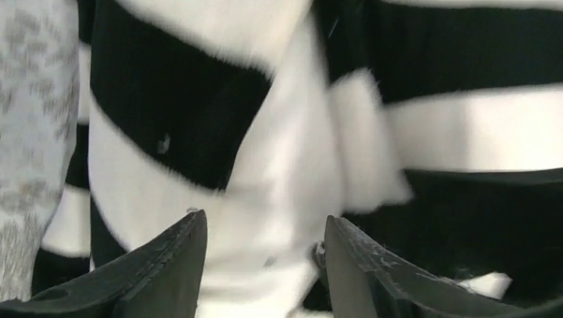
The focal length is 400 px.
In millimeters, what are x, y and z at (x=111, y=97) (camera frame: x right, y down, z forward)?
(-87, -31, 205)

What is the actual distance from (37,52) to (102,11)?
157mm

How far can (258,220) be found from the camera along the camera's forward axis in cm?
20.1

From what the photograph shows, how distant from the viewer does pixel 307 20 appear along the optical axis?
20.5cm

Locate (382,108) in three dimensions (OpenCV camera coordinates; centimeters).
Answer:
(5.6, -2.8, 22.8)

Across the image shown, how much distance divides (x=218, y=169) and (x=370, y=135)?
0.078 meters

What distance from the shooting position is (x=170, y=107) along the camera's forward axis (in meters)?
0.194

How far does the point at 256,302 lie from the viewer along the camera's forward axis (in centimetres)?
21.7

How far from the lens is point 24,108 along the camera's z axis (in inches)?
12.44

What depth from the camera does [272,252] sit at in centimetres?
20.6

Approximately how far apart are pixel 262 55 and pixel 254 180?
6.0 centimetres

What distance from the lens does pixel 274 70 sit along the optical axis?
0.193 meters

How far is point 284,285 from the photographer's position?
0.213 meters

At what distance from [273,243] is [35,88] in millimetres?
247

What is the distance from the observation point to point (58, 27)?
32.8 cm

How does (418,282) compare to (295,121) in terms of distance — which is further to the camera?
(295,121)

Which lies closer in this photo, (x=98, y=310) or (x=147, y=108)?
(x=98, y=310)

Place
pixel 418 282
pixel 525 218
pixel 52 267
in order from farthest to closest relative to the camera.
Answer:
pixel 52 267 → pixel 525 218 → pixel 418 282

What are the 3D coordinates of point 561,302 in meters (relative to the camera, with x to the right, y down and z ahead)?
(0.024, 0.012, 0.034)

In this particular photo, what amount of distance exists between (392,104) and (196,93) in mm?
110

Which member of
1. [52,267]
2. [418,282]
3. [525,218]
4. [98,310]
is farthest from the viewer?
[52,267]

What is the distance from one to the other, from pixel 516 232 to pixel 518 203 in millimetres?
15

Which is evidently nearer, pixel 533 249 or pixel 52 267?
pixel 533 249
